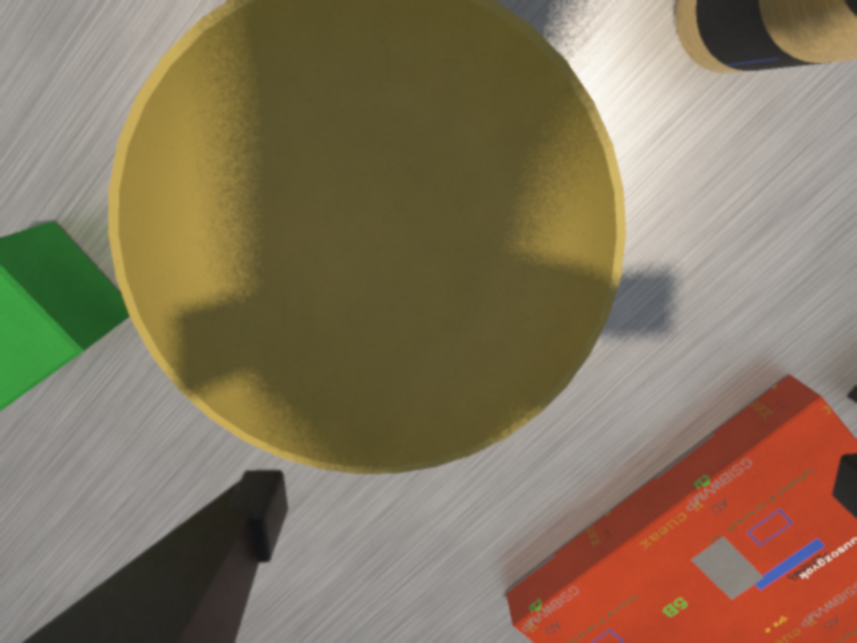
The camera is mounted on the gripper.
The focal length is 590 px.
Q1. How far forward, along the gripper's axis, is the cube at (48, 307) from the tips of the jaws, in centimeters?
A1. 8.3 centimeters.

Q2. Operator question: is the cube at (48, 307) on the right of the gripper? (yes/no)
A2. No.

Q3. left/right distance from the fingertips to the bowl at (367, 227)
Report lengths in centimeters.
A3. Left by 4.8 centimeters.

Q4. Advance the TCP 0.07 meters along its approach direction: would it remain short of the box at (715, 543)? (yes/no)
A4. Yes.

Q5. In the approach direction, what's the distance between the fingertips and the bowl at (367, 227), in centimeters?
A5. 12.2 centimeters.

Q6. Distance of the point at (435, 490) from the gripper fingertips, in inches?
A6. 6.3 inches.

